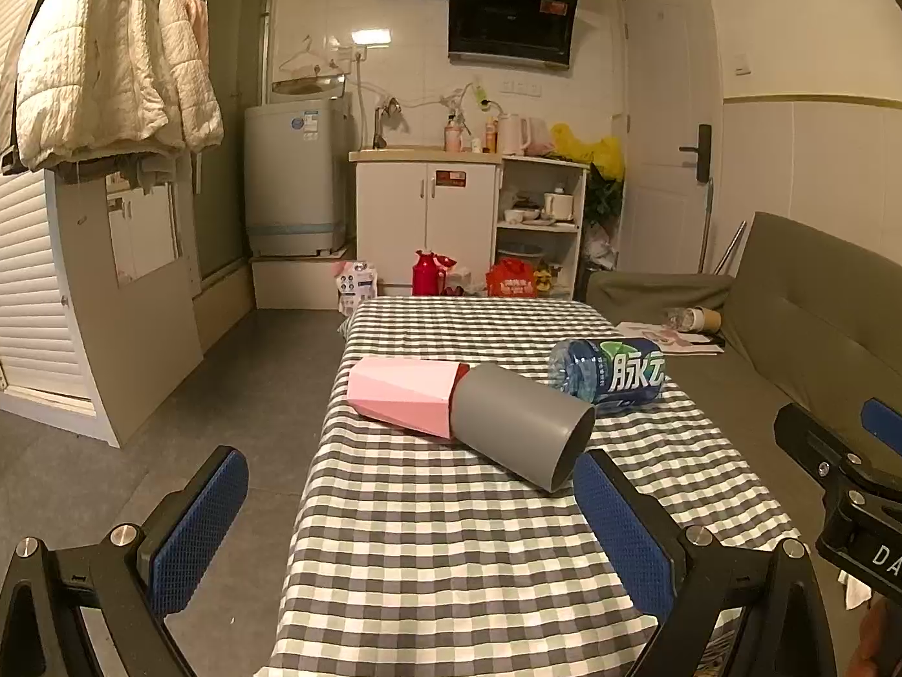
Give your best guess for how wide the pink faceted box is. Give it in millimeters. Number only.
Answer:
57
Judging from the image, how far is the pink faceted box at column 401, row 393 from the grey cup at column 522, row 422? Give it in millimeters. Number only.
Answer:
100
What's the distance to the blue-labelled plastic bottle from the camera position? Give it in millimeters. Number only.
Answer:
329
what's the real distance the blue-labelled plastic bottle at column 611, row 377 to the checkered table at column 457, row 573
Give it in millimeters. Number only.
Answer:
223
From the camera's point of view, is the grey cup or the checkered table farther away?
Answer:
grey cup
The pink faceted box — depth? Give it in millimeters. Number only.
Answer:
315
